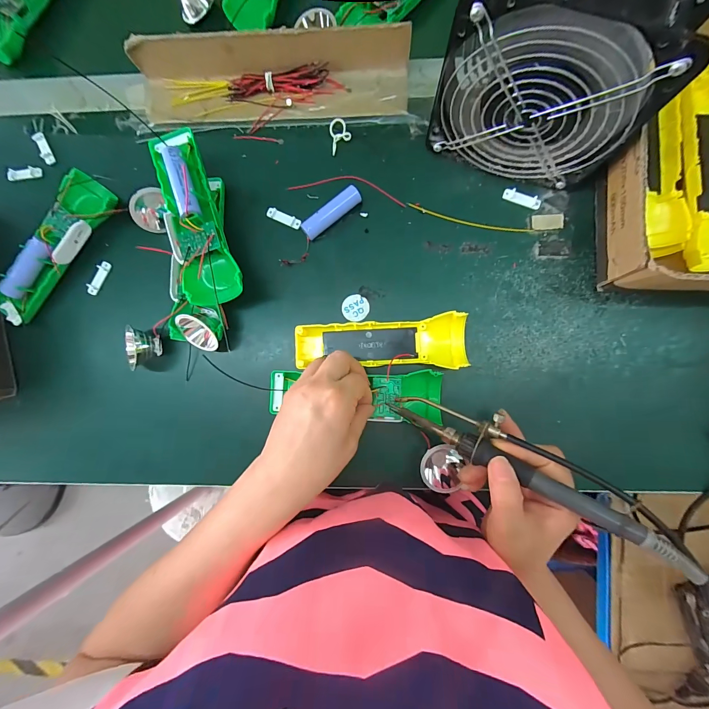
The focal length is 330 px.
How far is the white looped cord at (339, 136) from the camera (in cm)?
34.5
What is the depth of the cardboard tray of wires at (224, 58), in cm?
33.5
